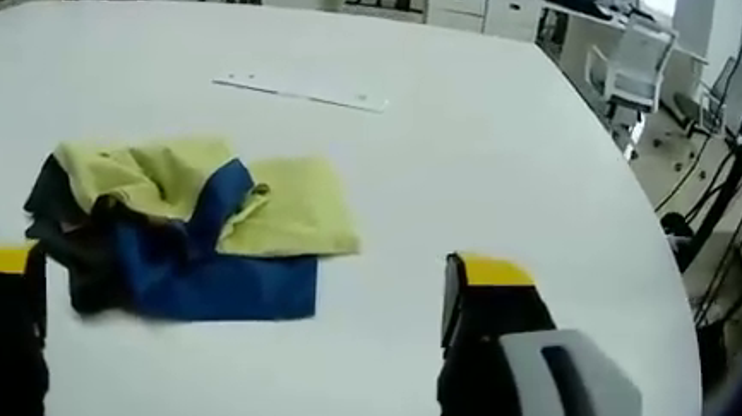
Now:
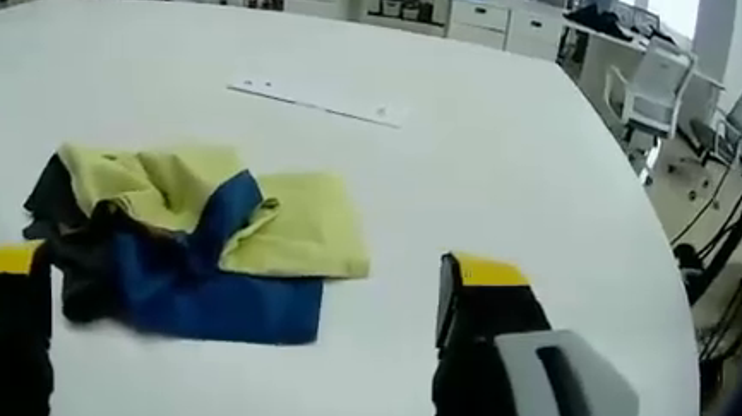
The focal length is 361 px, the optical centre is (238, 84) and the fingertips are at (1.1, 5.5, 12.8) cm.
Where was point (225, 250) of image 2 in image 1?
[221, 235]
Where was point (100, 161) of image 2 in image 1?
[95, 159]
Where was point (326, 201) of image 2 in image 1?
[315, 184]
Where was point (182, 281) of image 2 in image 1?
[182, 266]
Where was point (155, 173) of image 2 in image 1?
[148, 167]
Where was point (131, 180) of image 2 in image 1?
[125, 175]
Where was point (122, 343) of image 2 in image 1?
[128, 329]
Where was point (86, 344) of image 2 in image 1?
[94, 334]
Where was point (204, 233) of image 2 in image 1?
[201, 220]
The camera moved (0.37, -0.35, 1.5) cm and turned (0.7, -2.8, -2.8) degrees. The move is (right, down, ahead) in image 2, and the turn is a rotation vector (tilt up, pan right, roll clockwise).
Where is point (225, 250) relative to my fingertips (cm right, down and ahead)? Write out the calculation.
Match in image 1: (221, 235)
Lens distortion: too large to triangulate
Depth: about 26.8 cm
Right of the camera: about -1.1 cm
Down from the camera: about 13.3 cm
Offset = (right, down, depth) - fingertips = (-1.1, 13.3, 26.8) - (1.1, 5.5, 12.8) = (-2.2, 7.8, 14.0) cm
Would closing now pinch that exact spot? no
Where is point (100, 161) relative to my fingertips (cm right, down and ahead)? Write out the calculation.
Match in image 1: (95, 159)
Lens distortion: too large to triangulate
Depth: about 32.8 cm
Right of the camera: about -13.5 cm
Down from the camera: about 7.5 cm
Offset = (right, down, depth) - fingertips = (-13.5, 7.5, 32.8) - (1.1, 5.5, 12.8) = (-14.6, 2.0, 20.0) cm
Would closing now pinch that exact spot? no
